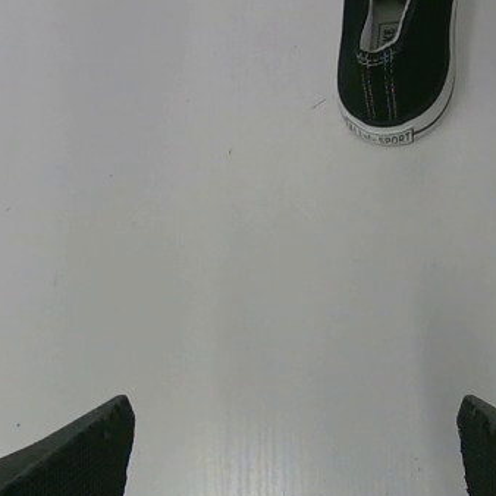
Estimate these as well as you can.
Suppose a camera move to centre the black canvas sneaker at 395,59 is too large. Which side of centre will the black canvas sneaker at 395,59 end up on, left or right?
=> left
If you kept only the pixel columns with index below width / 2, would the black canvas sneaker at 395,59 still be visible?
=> no
